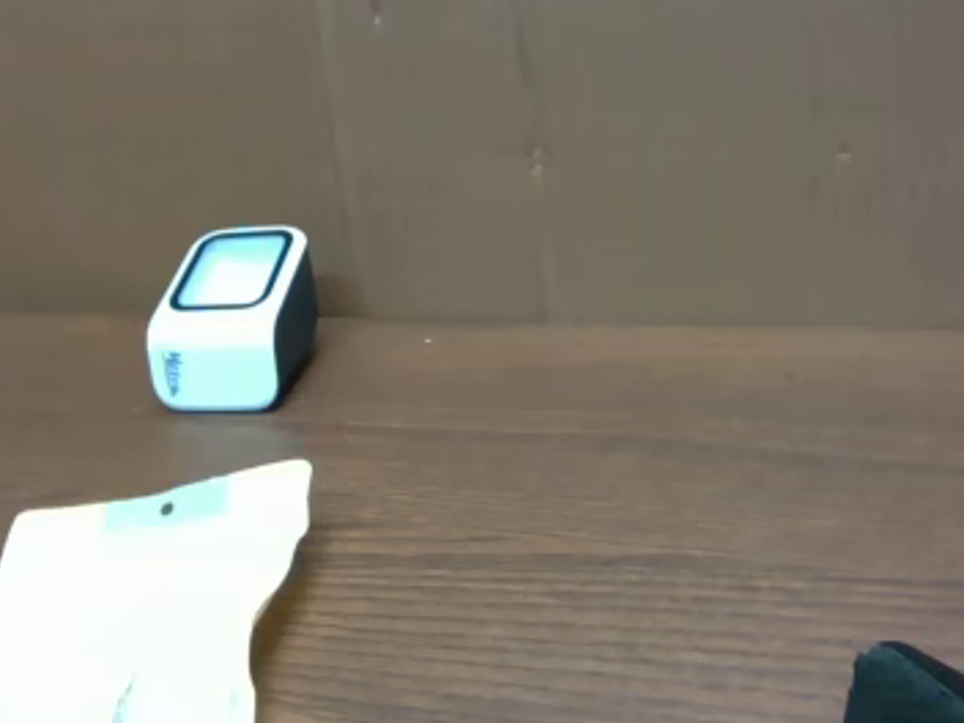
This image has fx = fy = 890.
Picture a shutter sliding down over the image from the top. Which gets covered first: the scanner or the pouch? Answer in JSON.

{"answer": "the scanner"}

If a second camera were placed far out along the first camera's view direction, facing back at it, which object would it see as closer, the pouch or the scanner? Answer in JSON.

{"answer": "the scanner"}

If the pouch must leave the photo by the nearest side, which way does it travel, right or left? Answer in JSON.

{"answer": "left"}

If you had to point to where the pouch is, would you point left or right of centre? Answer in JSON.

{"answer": "left"}

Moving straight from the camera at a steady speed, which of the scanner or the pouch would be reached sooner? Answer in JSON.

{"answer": "the pouch"}

